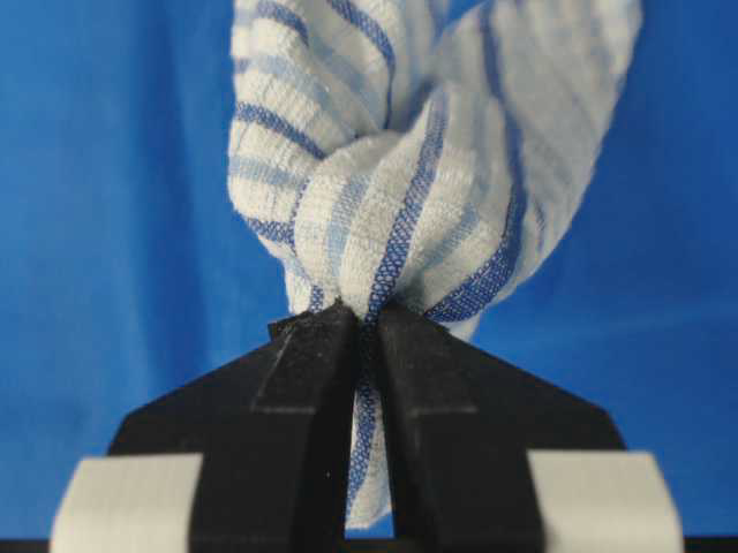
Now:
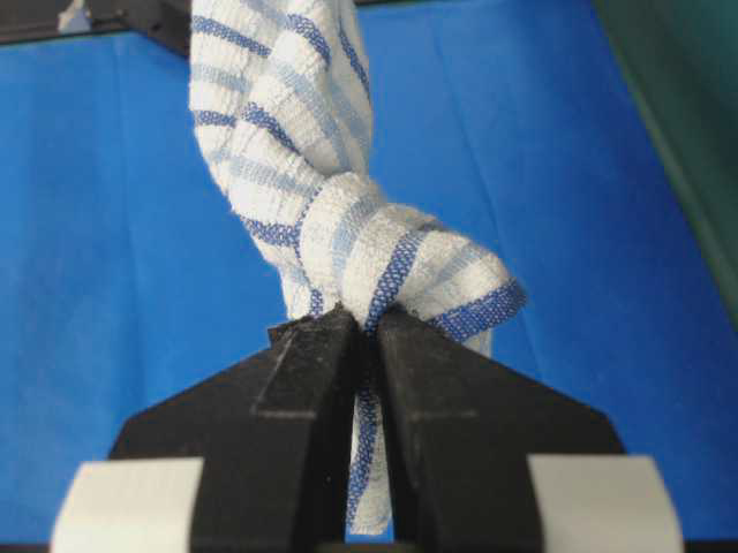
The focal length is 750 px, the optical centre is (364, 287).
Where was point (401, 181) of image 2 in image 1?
out of view
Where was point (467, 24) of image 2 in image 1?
out of view
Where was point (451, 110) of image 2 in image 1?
out of view
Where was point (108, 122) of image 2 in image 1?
out of view
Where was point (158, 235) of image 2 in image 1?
out of view
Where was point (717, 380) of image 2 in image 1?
out of view
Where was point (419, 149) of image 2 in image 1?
out of view
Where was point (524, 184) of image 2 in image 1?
out of view
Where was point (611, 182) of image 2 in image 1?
out of view
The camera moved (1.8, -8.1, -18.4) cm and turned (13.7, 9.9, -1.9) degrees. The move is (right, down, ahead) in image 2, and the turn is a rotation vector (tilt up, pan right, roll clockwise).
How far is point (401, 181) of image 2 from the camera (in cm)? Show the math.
In image 1: out of view, so can't triangulate
Depth by eye ≈ 49.8 cm
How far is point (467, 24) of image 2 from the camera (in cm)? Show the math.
In image 1: out of view, so can't triangulate
Depth by eye ≈ 54.6 cm
